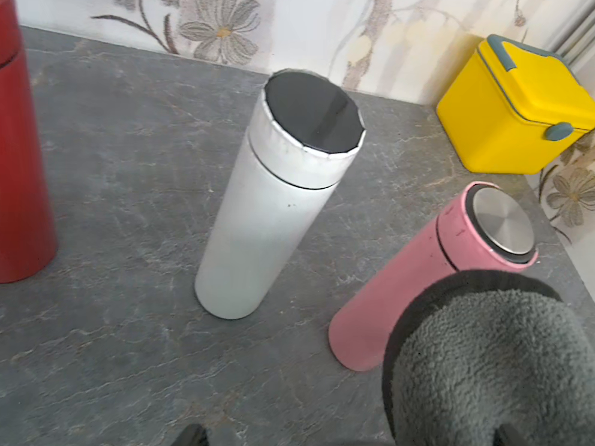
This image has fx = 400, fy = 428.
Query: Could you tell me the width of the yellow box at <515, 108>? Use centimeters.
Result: 24.0 cm
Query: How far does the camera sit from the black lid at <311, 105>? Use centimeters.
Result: 22.9 cm
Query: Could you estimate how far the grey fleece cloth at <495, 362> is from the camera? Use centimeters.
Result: 12.4 cm
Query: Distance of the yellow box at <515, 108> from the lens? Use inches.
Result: 23.4 in
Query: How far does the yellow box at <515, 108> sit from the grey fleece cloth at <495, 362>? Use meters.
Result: 0.547 m
